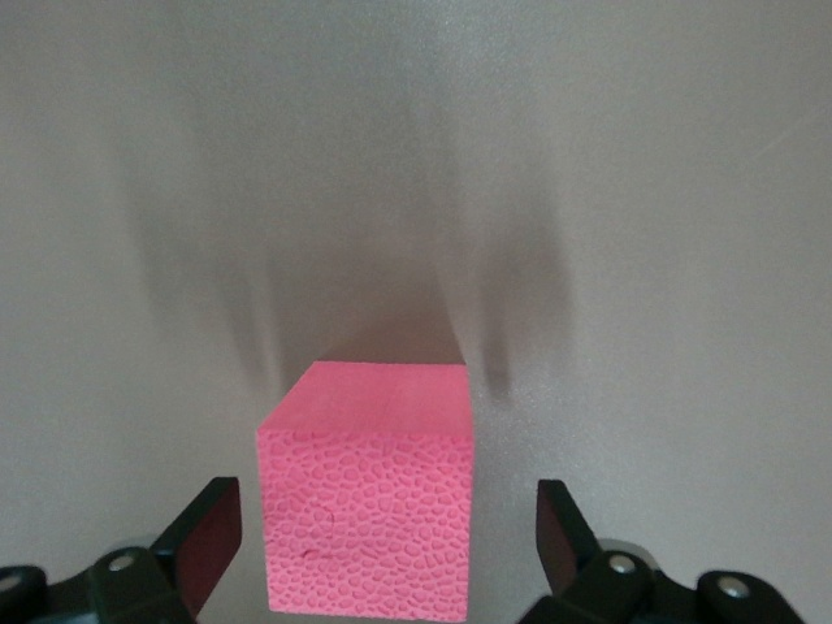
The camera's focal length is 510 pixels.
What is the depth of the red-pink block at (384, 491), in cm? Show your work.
True size ≈ 5.8 cm
Opposite edges: (261, 491), (471, 491)
Apparent size = 471 − 261 = 210 px
Distance from the camera = focal length × true size ÷ apparent size = 510 × 5.8 ÷ 210 = 14.1 cm
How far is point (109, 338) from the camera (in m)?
0.199
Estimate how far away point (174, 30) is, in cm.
17.3
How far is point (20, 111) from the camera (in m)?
0.182
